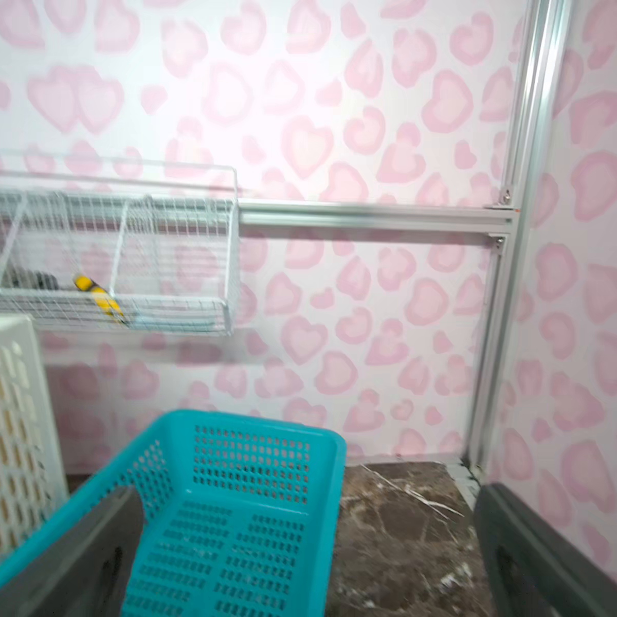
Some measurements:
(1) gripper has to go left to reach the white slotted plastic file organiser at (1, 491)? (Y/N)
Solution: Y
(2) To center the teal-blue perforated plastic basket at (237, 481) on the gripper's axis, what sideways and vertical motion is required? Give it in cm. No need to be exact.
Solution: Left by 9 cm and down by 32 cm
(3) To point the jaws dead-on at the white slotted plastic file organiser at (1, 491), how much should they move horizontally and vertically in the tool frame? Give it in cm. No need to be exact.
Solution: Left by 26 cm and down by 17 cm
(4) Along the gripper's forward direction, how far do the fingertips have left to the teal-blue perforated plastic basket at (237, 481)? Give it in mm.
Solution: ~267 mm
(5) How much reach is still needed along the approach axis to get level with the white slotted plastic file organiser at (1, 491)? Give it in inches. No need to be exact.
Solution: ~5 in
